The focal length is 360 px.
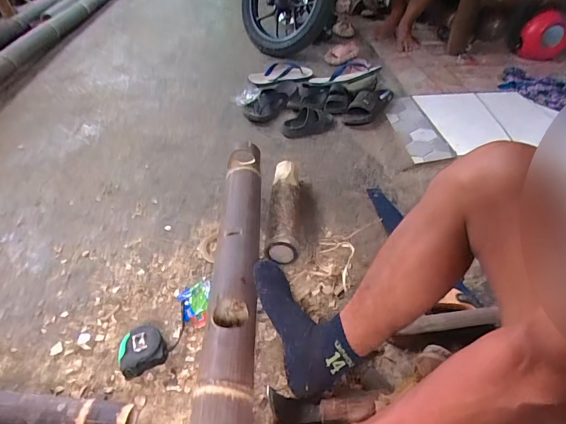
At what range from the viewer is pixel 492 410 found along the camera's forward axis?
0.35 meters

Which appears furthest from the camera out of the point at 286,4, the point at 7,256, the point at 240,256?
the point at 286,4

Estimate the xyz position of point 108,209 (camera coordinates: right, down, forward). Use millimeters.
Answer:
(-490, -6, 1024)

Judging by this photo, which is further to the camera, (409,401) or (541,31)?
(541,31)

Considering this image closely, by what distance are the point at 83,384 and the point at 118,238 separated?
41.6cm

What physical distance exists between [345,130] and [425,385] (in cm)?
94.2

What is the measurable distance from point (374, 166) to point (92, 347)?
34.03 inches

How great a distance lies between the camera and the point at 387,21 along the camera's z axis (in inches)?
64.48

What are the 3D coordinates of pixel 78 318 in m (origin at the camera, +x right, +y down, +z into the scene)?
(-0.413, 0.214, 0.734)

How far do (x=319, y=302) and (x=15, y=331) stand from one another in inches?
23.68

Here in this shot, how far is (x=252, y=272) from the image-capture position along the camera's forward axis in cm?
63.6

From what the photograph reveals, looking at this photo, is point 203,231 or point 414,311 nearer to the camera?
point 414,311

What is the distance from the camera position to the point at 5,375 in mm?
660

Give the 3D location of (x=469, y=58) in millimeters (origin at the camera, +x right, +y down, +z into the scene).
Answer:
(753, -620, 1468)

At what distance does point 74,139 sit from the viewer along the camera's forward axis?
1.25 m

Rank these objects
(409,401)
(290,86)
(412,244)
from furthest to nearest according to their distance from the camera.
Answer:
(290,86) → (412,244) → (409,401)

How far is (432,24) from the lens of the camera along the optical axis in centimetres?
172.3

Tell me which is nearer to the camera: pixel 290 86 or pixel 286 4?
pixel 290 86

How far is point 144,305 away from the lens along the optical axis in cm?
76.1

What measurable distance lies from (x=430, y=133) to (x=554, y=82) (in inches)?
21.32

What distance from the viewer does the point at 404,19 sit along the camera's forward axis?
1.56 m

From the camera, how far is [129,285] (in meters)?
0.79

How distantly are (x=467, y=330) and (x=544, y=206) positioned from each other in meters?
0.34
